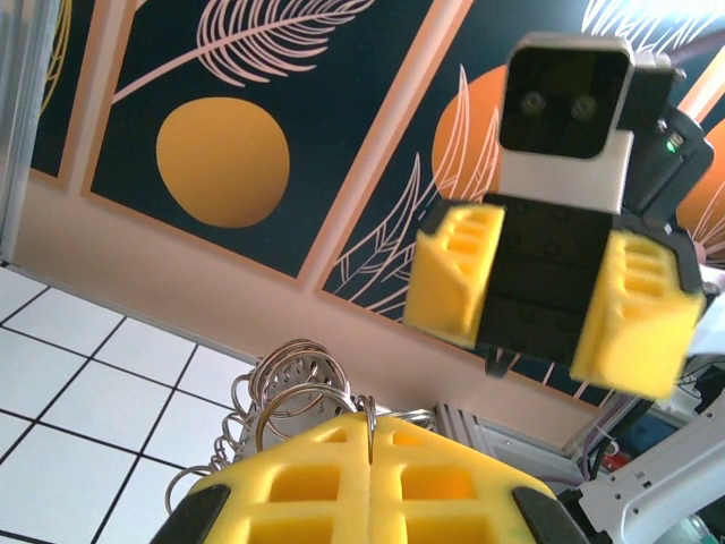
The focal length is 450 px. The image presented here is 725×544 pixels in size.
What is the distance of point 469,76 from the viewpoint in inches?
22.14

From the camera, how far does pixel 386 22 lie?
20.99 inches

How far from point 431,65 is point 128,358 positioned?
1.700 feet

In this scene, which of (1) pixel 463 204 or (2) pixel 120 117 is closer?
(1) pixel 463 204

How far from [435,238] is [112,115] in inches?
22.52

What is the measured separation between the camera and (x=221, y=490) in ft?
0.207

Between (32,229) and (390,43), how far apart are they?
55.3 cm

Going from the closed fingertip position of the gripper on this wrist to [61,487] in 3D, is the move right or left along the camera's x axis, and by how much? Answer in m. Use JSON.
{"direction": "left", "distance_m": 0.262}

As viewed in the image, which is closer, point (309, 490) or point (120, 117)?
point (309, 490)

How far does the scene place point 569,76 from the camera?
0.167m

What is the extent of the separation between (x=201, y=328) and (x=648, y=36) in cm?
72.9

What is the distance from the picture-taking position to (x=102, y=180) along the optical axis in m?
0.605

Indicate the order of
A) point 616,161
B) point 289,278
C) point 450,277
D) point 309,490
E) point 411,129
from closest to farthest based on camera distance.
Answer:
point 309,490 → point 450,277 → point 616,161 → point 411,129 → point 289,278

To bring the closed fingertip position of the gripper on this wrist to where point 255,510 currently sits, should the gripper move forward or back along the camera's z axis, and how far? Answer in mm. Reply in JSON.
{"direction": "back", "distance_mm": 34}

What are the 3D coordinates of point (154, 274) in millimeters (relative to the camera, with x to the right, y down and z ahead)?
(-305, 0, 663)

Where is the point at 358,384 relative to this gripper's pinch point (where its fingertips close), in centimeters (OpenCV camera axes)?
(-0.4, 15.2, 66.5)

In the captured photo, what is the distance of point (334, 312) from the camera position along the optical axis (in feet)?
2.301

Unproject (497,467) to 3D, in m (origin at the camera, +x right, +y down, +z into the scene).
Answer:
(0.021, 0.030, 0.070)

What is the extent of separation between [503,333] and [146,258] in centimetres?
59.1

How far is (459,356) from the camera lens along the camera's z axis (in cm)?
74.6

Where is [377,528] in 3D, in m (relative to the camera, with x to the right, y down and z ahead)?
(0.002, 0.032, 0.056)

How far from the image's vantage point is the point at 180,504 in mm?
60

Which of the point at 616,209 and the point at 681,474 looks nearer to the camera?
the point at 616,209

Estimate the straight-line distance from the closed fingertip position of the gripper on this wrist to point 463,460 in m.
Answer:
0.027

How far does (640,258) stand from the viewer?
0.480 feet

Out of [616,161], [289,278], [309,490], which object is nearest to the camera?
[309,490]

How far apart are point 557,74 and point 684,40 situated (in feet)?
1.793
